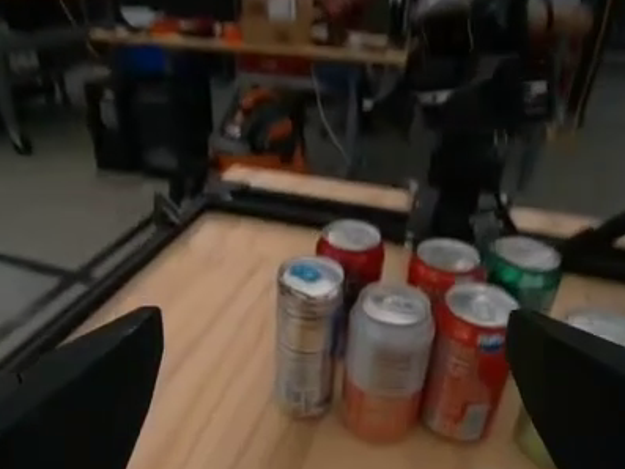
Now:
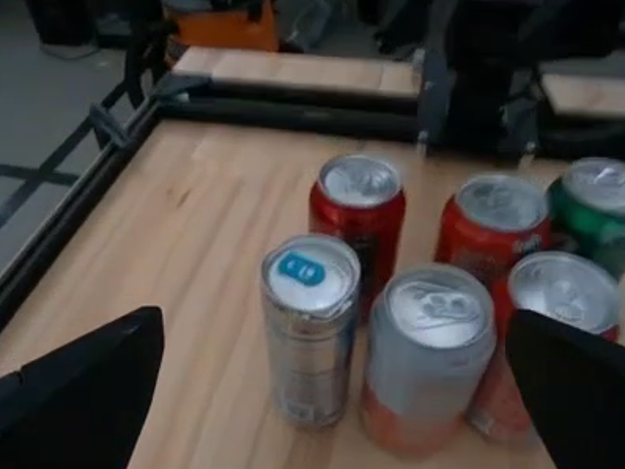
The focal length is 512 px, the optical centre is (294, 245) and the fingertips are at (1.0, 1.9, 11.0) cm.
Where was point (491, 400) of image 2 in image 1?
[439, 397]
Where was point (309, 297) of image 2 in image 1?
[308, 288]
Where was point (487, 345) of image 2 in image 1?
[427, 329]
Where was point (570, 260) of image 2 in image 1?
[489, 287]
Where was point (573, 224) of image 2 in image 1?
[502, 277]
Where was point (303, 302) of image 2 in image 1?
[304, 289]
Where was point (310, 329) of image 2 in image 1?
[307, 309]
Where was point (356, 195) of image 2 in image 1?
[349, 243]
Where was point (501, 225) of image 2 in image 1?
[447, 268]
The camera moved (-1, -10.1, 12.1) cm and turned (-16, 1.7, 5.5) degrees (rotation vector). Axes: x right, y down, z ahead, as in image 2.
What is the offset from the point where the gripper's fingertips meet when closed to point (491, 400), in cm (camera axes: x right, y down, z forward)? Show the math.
Match in image 1: (439, 397)
Lens distortion: small
Without the rotation = (439, 397) rotated by (16, -1.7, -5.5) degrees = (424, 236)
Shift in y = 236 − 400 = -164 px
Pixels from centre = 236 − 245 = -9 px
Depth = (focal length × move down − pixels from centre × move ahead) / shift = (512 × (-10.1) − (-9) × 12.1) / (-164) = (-5171.2 − (-108.9)) / (-164) = -5062.3 / (-164) = 30.9 cm
Right of the camera = (x − centre x) × depth / focal length = (491 − 294) × 30.9 / 512 = 11.9 cm
Down from the camera = (y − centre y) × depth / focal length = (400 − 245) × 30.9 / 512 = 9.4 cm
From the fingertips = (right, down, depth) − fingertips = (11.9, 9.4, 30.9) − (1.0, 1.9, 11.0) = (10.9, 7.5, 19.9) cm
Would the fingertips close on that exact spot? no
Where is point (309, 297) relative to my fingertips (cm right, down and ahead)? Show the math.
Match in image 1: (308, 288)
Lens distortion: small
Without the rotation = (308, 288) rotated by (16, -1.7, -5.5) degrees = (290, 143)
Shift in y = 143 − 297 = -154 px
Pixels from centre = 143 − 245 = -102 px
Depth = (focal length × move down − pixels from centre × move ahead) / shift = (512 × (-10.1) − (-102) × 12.1) / (-154) = (-5171.2 − (-1234.2)) / (-154) = -3937 / (-154) = 25.6 cm
Right of the camera = (x − centre x) × depth / focal length = (309 − 294) × 25.6 / 512 = 0.8 cm
Down from the camera = (y − centre y) × depth / focal length = (297 − 245) × 25.6 / 512 = 2.6 cm
From the fingertips = (right, down, depth) − fingertips = (0.8, 2.6, 25.6) − (1.0, 1.9, 11.0) = (-0.2, 0.7, 14.6) cm
Would the fingertips close on that exact spot? no
